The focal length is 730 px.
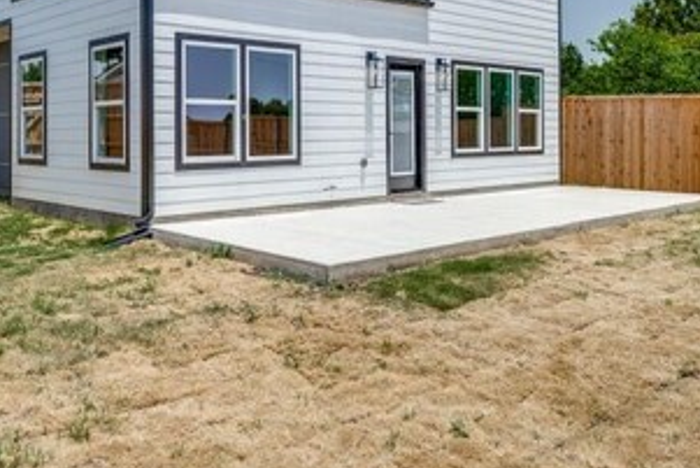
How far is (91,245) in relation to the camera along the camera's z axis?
26.2ft

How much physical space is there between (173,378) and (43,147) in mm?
7744

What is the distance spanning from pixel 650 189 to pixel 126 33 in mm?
10427

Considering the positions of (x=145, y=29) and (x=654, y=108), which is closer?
(x=145, y=29)

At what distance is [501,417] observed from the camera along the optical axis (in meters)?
3.74

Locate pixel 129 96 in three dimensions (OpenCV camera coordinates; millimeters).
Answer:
(-2741, -1699, 8647)

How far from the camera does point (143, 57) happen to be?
329 inches

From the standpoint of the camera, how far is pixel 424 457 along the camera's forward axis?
3.30 meters

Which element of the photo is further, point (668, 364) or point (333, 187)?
point (333, 187)

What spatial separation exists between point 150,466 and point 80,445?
374 mm

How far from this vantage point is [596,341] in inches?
199

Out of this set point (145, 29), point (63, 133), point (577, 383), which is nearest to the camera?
point (577, 383)

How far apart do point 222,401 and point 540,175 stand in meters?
11.8

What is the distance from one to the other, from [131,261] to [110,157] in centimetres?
264

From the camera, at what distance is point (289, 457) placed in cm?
323

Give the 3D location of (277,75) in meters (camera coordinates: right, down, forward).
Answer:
(-1.01, -2.20, 9.81)

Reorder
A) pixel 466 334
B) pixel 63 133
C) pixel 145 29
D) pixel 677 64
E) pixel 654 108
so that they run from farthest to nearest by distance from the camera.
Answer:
pixel 677 64, pixel 654 108, pixel 63 133, pixel 145 29, pixel 466 334

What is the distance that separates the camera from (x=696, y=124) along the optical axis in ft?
46.0

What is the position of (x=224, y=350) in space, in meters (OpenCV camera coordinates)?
(-0.79, 0.70, 4.57)

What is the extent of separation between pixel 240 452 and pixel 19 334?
220 centimetres

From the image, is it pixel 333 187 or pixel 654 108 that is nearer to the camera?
pixel 333 187

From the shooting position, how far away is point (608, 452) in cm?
344

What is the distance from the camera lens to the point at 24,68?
1083 cm
